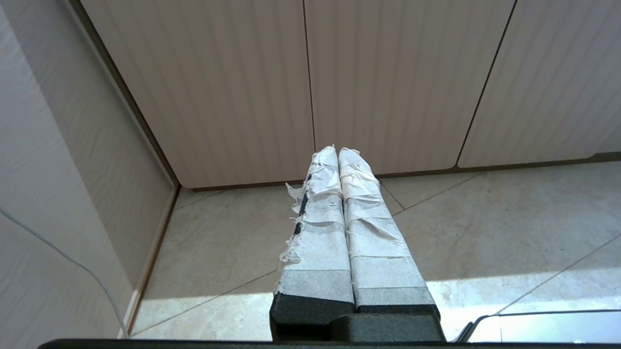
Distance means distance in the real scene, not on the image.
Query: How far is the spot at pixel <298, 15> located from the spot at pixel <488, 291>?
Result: about 74.6 cm
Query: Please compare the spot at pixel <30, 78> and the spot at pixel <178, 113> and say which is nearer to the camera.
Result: the spot at pixel <30, 78>
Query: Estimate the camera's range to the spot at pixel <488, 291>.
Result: about 73.8 cm
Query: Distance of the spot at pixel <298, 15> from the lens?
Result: about 62.0 cm
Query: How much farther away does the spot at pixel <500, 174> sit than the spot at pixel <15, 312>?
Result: about 51.2 cm
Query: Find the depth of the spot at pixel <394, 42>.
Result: about 66.6 cm
